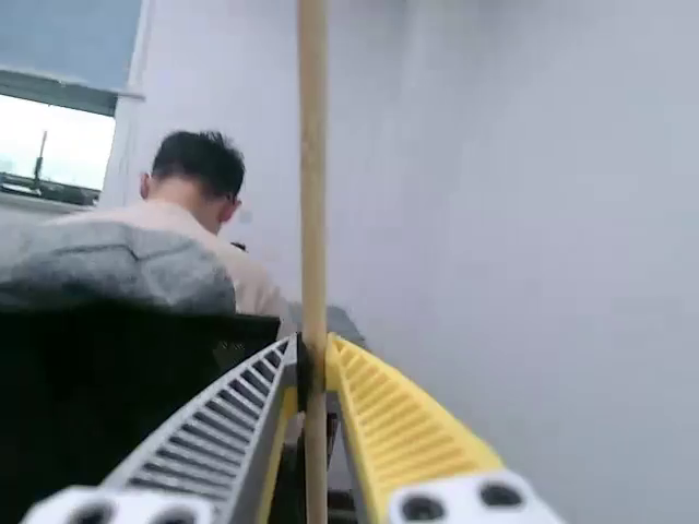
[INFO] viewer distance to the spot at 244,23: 2.13m.
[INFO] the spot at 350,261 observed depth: 2.05m.
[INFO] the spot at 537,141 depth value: 1.31m.
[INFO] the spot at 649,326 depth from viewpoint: 0.90m.
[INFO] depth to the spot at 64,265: 0.46m.
